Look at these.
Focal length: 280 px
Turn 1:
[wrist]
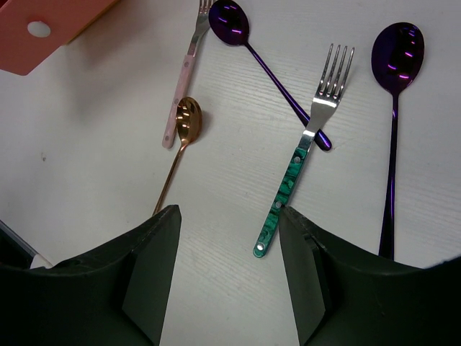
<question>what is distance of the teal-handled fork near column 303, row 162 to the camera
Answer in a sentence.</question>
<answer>The teal-handled fork near column 303, row 162 sits about 26.6cm away.</answer>
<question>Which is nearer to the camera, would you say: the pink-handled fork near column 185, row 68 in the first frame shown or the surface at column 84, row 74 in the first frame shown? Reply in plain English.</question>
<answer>the pink-handled fork near column 185, row 68 in the first frame shown</answer>
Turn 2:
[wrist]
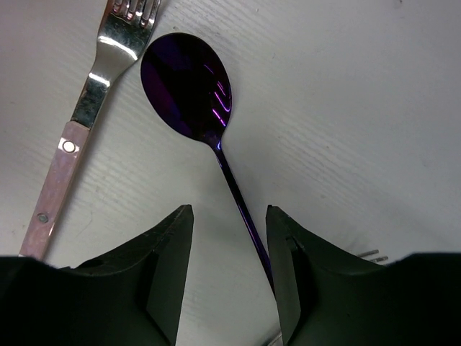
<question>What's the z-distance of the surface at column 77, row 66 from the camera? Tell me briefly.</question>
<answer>Roughly 14.1cm.</answer>
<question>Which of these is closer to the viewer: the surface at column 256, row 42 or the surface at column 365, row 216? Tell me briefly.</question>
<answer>Closer: the surface at column 256, row 42</answer>
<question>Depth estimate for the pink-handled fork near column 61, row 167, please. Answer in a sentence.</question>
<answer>The depth is 14.7cm.</answer>
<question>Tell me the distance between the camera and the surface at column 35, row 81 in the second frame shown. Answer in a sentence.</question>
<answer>I'd estimate 14.3cm.</answer>
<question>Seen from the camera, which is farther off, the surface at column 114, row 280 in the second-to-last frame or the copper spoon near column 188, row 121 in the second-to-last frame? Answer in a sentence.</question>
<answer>It would be the copper spoon near column 188, row 121 in the second-to-last frame.</answer>
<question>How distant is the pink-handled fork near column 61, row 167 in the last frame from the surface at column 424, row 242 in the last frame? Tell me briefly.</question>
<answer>21.2cm or so.</answer>
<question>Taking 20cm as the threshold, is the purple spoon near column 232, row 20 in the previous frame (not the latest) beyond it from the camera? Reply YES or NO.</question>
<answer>YES</answer>
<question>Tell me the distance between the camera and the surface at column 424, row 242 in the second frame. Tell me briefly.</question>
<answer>17.0cm from the camera.</answer>
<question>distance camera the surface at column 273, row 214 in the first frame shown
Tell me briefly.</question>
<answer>27.5cm or so.</answer>
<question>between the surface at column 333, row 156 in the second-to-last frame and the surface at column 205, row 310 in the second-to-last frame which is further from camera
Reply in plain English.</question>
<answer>Looks like the surface at column 205, row 310 in the second-to-last frame.</answer>
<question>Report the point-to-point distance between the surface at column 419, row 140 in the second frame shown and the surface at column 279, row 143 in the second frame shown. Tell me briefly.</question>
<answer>~7.6cm</answer>
